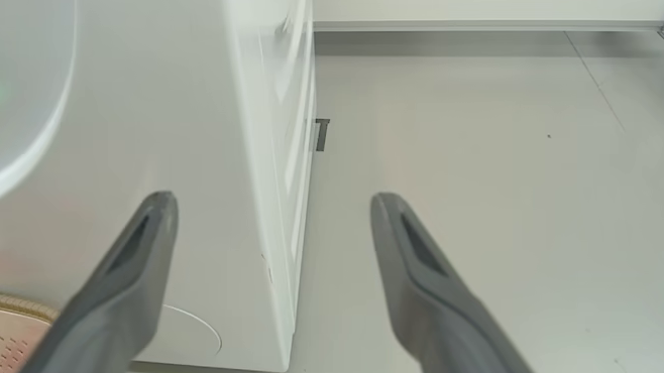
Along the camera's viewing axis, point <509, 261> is fifty-one centimetres out.
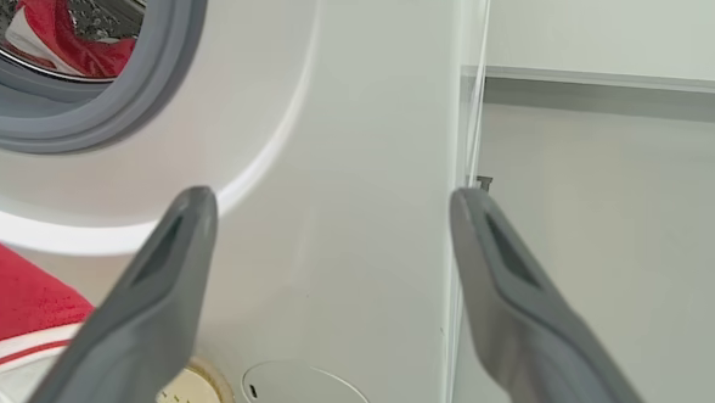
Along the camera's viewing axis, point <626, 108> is eighty-three centimetres out.
